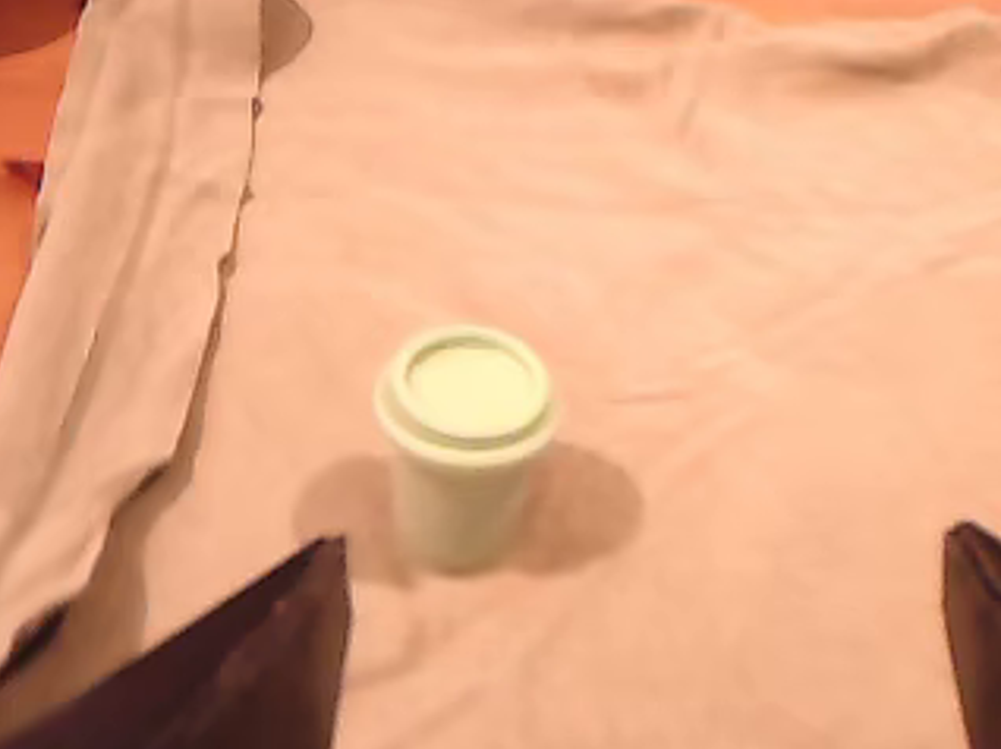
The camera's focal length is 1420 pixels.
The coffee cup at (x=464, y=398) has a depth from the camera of 27.2 cm.
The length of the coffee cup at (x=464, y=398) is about 4.9 cm.
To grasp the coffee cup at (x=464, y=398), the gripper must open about 2.7 cm.
